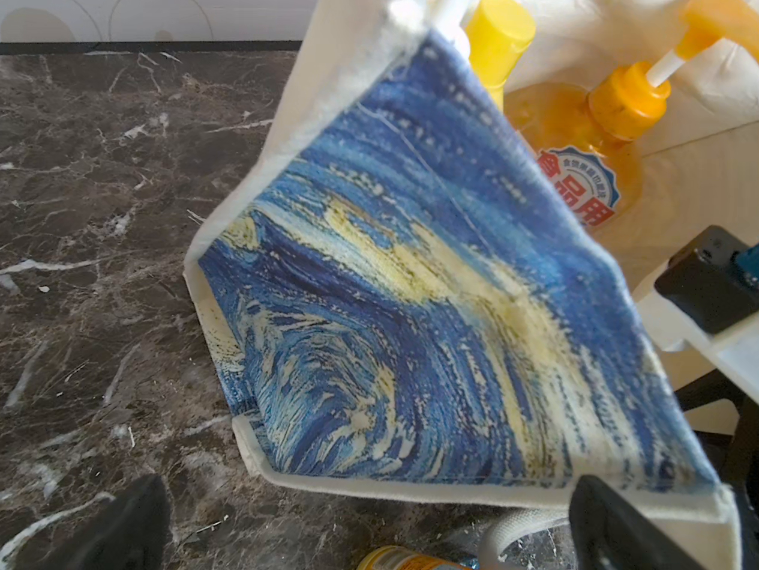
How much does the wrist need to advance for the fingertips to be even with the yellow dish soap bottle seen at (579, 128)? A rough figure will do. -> ~0.19 meters
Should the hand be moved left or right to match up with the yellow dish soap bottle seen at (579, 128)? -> right
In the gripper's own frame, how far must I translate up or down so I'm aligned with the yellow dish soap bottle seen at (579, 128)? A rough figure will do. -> 0.05 meters up
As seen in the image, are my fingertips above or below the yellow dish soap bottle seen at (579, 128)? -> below
